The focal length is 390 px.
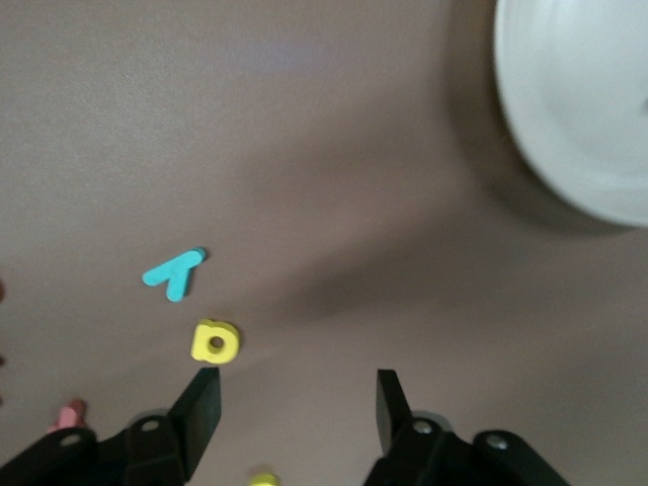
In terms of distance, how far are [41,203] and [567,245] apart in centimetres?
29.7

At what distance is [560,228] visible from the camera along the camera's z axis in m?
0.23

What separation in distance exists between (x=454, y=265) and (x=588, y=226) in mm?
83

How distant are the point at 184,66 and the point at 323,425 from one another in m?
0.23

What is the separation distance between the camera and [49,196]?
20.5cm

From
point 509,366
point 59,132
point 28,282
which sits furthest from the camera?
point 509,366

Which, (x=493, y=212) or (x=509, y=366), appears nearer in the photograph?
(x=493, y=212)

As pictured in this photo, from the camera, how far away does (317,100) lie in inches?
7.89

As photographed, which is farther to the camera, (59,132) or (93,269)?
(93,269)

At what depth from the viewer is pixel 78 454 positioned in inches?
3.93

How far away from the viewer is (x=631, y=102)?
205mm

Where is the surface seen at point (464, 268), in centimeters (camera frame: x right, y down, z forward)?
(8.2, 1.4, 23.3)

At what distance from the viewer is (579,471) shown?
0.28 metres

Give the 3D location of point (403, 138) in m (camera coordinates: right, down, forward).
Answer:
(0.041, -0.057, 0.208)

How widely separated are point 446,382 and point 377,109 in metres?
0.18

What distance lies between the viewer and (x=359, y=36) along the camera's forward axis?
0.633ft

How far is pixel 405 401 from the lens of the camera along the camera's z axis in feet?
0.42
